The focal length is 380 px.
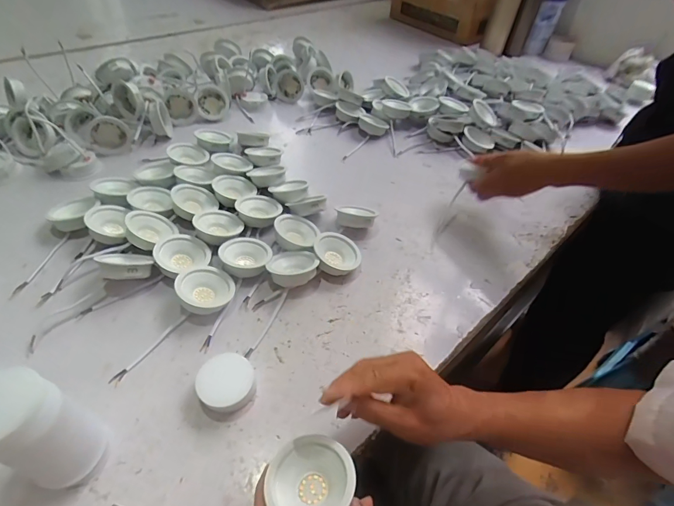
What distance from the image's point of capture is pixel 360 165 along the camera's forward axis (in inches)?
29.13

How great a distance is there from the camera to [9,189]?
2.007 ft

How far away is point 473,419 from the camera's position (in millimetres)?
336

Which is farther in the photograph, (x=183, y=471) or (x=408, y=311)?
(x=408, y=311)

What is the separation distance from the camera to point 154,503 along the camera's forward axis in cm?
34.2

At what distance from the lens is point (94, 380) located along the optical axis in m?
0.41

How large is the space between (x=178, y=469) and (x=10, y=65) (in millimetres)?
1031

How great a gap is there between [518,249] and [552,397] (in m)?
0.30

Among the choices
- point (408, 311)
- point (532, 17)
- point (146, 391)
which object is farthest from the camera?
point (532, 17)

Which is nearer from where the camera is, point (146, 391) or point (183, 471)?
point (183, 471)

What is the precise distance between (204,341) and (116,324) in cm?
11.2

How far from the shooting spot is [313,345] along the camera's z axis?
1.523 feet

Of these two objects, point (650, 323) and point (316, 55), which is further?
point (650, 323)

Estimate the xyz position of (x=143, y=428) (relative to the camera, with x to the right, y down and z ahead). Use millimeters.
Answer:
(-198, 179, 384)

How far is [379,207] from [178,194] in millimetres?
331

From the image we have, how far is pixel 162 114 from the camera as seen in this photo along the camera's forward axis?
0.74 meters

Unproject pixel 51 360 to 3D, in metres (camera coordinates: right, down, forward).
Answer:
(-0.318, 0.120, 0.418)

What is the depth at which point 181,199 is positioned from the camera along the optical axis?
58.9cm

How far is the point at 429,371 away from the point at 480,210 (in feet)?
1.40

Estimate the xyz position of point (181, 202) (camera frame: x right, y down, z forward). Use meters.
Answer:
(-0.244, -0.079, 0.587)

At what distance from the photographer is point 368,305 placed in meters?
0.51

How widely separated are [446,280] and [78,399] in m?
0.47

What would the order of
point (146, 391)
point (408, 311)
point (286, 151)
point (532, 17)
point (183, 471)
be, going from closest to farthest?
point (183, 471) < point (146, 391) < point (408, 311) < point (286, 151) < point (532, 17)
